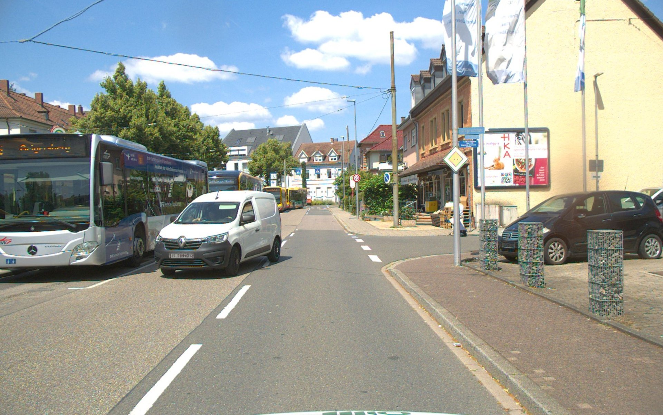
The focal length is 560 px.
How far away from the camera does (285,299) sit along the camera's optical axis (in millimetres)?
8952

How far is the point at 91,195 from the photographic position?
12.6 meters

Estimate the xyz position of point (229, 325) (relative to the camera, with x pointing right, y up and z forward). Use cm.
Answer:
(-135, -146, 702)

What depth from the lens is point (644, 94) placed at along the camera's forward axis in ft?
92.3

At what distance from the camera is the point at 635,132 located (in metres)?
28.1

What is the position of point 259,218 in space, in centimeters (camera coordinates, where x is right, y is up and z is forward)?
(-188, -34, 1353)

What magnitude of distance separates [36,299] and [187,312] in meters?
3.15

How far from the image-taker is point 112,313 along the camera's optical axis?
25.7 feet

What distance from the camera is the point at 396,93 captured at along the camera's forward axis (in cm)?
3035

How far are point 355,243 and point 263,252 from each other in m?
6.84

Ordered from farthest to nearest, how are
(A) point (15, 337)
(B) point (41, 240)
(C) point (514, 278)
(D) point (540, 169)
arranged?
(D) point (540, 169)
(B) point (41, 240)
(C) point (514, 278)
(A) point (15, 337)

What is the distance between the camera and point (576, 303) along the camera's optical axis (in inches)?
293

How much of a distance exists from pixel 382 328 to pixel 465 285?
10.4 feet

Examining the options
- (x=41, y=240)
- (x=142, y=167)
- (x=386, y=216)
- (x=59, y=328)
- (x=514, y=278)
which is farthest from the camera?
(x=386, y=216)

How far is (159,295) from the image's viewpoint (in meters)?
9.40

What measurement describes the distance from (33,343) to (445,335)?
4.68m

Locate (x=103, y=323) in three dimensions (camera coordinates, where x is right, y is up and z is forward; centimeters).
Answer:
(-305, -148, 729)

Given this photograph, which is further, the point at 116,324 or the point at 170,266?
the point at 170,266

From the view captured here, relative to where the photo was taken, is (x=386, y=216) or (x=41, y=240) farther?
(x=386, y=216)

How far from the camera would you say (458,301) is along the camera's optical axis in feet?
26.4

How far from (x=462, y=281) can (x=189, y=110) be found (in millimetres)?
73578

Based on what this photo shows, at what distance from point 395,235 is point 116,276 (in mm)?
14997

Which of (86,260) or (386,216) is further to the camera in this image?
(386,216)
